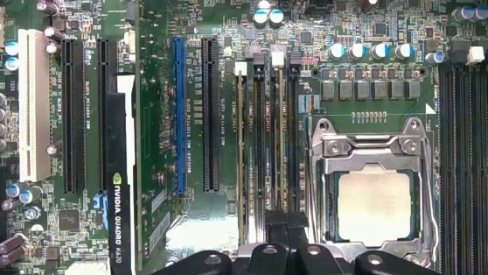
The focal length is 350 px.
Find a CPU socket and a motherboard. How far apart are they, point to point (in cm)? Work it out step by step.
CPU socket: pixel (370, 200), depth ≈ 20.4 cm
Motherboard: pixel (338, 95), depth ≈ 20.9 cm
Offset in the image plane ≈ 6.4 cm
Depth offset = 20.9 - 20.4 = 0.5 cm
Total distance = √(offset in the image plane² + depth offset²) = √(6.4² + 0.5²) = 6.4 cm
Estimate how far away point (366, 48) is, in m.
0.207
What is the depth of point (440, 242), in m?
0.210
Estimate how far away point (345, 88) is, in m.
0.206
